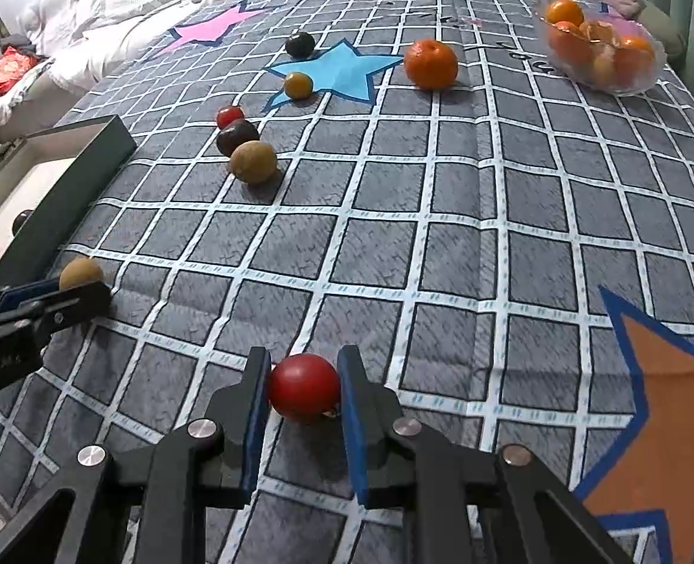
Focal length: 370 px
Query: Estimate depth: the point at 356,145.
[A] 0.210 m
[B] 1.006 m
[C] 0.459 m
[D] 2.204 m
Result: [A] 0.210 m
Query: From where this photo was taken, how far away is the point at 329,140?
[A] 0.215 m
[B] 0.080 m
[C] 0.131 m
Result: [A] 0.215 m
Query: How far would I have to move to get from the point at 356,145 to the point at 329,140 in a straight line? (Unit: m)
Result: 0.018 m
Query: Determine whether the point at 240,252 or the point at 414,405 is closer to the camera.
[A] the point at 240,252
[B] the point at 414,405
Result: [B] the point at 414,405
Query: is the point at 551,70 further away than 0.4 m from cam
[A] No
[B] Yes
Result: [A] No
